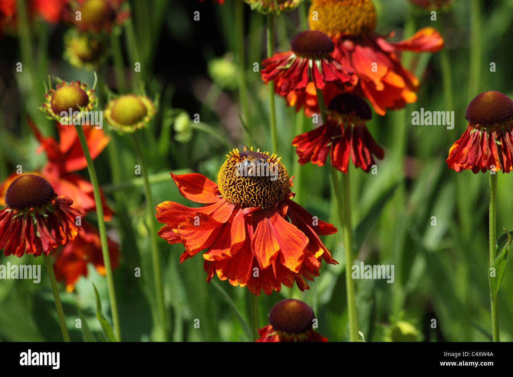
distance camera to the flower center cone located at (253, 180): 23.1 centimetres.
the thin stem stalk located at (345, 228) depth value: 26.0 centimetres.
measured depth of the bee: 23.1 centimetres.
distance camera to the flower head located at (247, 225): 23.6 centimetres.
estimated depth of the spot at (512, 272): 37.9 centimetres.
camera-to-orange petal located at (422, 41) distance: 30.5 centimetres.
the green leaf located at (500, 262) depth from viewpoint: 23.3 centimetres.
